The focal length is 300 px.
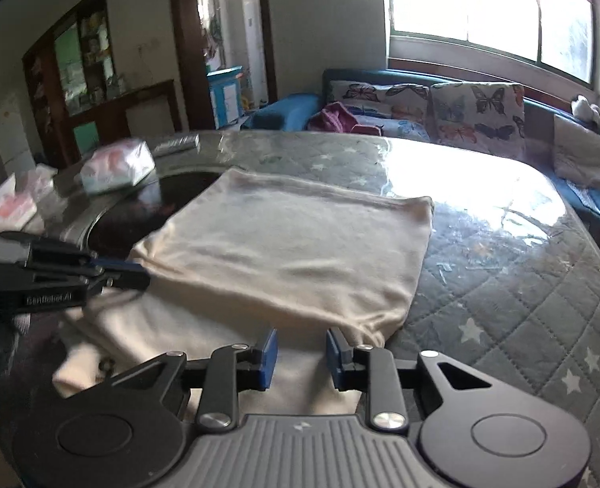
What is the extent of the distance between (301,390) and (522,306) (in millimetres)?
203

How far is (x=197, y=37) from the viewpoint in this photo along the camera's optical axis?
199.3cm

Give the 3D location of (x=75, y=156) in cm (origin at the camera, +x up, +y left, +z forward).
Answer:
(118.2, 286.6, 288.8)

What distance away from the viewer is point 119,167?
17.05 inches

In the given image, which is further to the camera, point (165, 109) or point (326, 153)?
point (165, 109)

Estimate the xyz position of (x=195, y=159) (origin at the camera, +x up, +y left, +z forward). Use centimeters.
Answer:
(16.3, 19.9, 53.0)

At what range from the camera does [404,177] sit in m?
0.405

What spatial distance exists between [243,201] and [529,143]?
1941 millimetres

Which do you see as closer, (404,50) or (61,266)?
(61,266)

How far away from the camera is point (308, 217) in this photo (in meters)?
0.324

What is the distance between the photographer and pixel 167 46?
76.09 inches

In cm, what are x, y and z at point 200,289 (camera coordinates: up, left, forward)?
(-3.5, 7.8, 22.3)

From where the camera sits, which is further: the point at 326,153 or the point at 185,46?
the point at 185,46

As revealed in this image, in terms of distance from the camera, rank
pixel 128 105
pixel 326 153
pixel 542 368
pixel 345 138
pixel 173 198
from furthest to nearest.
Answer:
pixel 128 105, pixel 345 138, pixel 326 153, pixel 173 198, pixel 542 368

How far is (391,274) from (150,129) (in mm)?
2849

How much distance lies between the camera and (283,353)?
161mm

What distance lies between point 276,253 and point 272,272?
2.6 cm

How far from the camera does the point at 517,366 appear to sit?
16.0 centimetres

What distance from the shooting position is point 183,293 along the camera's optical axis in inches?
8.97

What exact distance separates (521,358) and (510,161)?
47.7cm

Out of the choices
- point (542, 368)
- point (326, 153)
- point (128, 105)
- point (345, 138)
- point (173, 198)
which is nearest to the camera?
point (542, 368)

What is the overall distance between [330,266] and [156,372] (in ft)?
0.643

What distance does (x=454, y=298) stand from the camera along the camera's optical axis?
0.221 m
